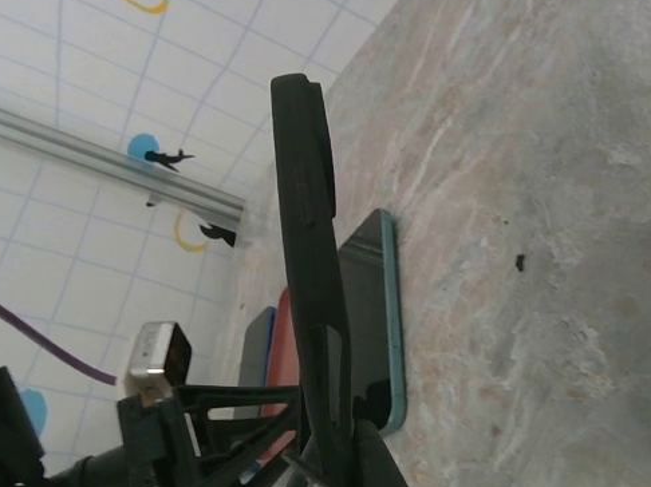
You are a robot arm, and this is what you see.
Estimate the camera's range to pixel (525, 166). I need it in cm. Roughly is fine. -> 24
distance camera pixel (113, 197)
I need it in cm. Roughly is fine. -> 79
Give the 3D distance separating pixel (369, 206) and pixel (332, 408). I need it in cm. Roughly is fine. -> 31
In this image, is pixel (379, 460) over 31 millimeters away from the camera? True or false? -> true
